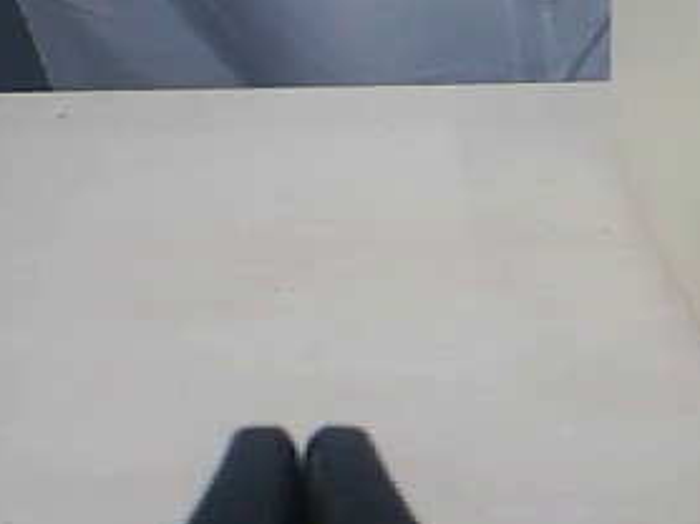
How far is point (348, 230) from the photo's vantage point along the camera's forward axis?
0.551 meters

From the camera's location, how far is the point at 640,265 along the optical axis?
51.8 centimetres

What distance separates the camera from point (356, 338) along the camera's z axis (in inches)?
18.89

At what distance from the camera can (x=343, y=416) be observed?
44.0cm

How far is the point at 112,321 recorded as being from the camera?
1.623 feet

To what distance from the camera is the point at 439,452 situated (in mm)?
423

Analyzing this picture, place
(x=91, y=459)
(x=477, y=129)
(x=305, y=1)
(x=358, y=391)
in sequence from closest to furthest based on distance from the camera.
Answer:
(x=91, y=459)
(x=358, y=391)
(x=477, y=129)
(x=305, y=1)

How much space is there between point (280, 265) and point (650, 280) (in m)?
0.152

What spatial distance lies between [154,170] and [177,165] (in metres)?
0.012

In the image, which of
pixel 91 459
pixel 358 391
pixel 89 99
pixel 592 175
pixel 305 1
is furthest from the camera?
pixel 305 1

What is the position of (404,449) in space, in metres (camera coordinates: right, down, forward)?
(0.018, 0.063, 0.424)

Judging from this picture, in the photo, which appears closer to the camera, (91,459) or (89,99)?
(91,459)

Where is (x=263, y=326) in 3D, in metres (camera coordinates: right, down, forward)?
(-0.034, 0.025, 0.490)

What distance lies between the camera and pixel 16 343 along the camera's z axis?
1.585ft

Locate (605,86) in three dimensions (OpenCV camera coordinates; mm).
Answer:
(138, -95, 673)

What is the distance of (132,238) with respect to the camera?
551mm

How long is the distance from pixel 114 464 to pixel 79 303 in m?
0.106

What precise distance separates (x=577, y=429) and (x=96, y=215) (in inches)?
9.89

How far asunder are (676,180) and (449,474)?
0.474 ft

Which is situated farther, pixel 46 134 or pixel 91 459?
pixel 46 134

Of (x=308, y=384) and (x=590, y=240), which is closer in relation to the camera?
(x=308, y=384)

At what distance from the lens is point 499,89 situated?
0.675 m

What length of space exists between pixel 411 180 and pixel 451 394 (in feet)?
0.543
